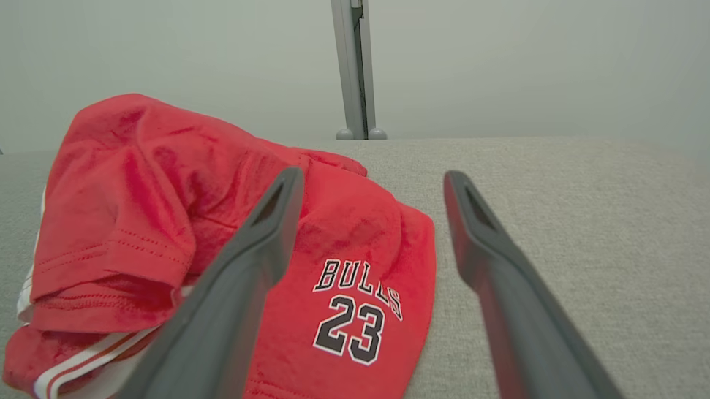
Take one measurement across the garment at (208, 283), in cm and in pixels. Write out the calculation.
Physical span ≈ 22.3 cm
Opposite edges: (37, 242), (425, 337)
Span in pixels = √((425 − 37)² + (337 − 242)²) = 399 px
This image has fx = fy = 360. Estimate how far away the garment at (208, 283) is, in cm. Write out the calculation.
Distance = focal length × physical span ÷ span in pixels = 360 × 22.3 ÷ 399 = 20.1 cm
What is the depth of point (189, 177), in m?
0.195
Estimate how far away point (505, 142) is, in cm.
44.4
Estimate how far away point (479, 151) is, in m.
0.421
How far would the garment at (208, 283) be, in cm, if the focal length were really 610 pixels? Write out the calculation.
Distance = focal length × physical span ÷ span in pixels = 610 × 22.3 ÷ 399 = 34.1 cm
